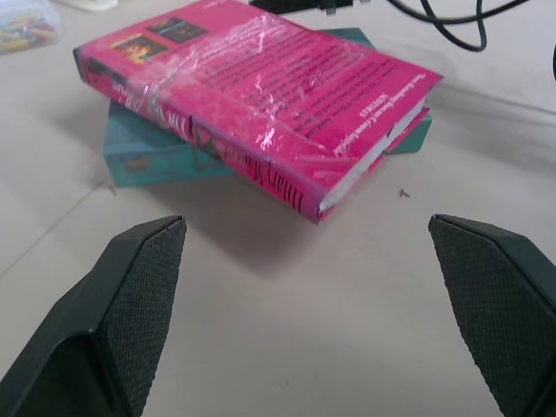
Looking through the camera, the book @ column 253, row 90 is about 24.4 cm away.
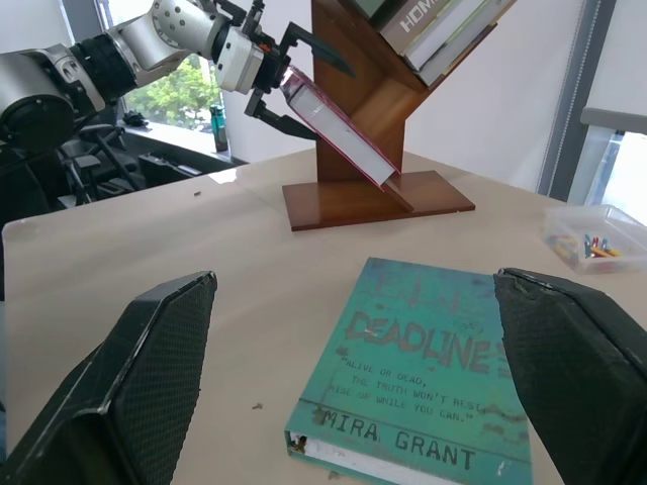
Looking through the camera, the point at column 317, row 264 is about 49.5 cm away.
